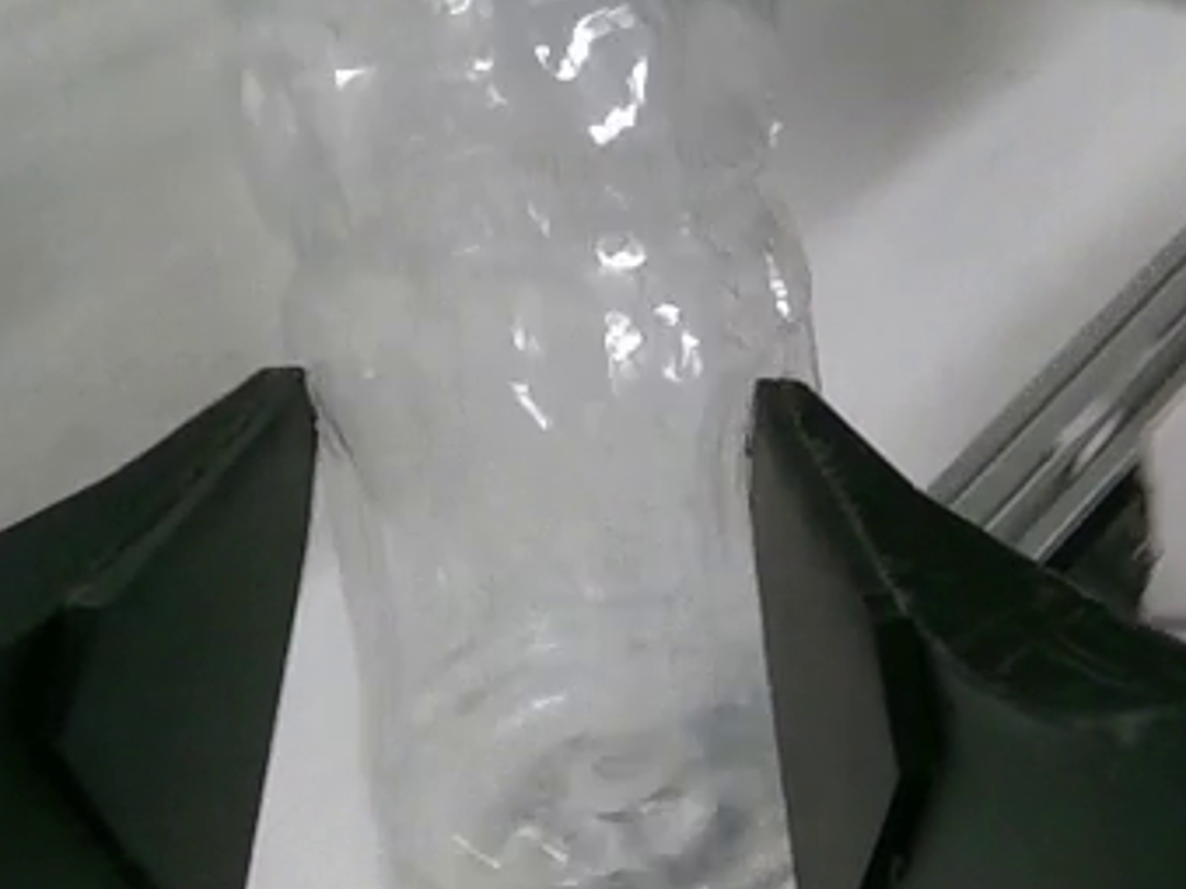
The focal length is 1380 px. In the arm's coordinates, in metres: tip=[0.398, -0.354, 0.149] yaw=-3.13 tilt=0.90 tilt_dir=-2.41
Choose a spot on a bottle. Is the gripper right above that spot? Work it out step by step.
Bottle: at (502, 201)
Where the gripper would land: (35, 164)
Offset right in the image ≈ 0.035 m
Offset up in the image ≈ 0.006 m, after correcting for the viewing angle (in raw pixels, the point is below the landing spot)
Image right, in the arm's axes = (cos(yaw), sin(yaw)) = (cos(-3.13), sin(-3.13)) = (-1.000, -0.012)
Image up, in the arm's axes = (-sin(yaw), cos(yaw)) = (0.012, -1.000)
Move = offset right * image right + offset up * image up = 0.035 * (-1.000, -0.012) + 0.006 * (0.012, -1.000) = (-0.035, -0.006) m
New position = tip + move = (0.398, -0.354) + (-0.035, -0.006) = (0.363, -0.360) m
Distance to move = sqrt((-0.035)^2 + (-0.006)^2) = 0.036 m
Lined up (within 0.02 m)? 0.036 >= 0.02, so no
